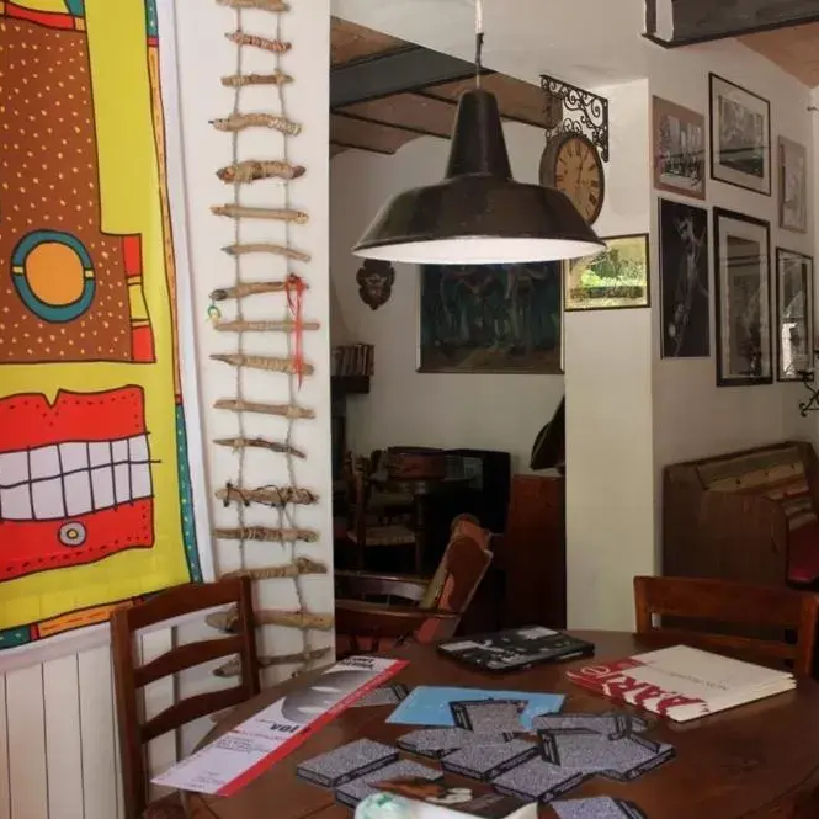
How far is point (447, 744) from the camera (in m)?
1.746
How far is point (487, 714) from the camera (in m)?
1.862
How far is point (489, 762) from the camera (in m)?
1.666
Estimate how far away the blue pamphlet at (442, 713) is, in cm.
192.9
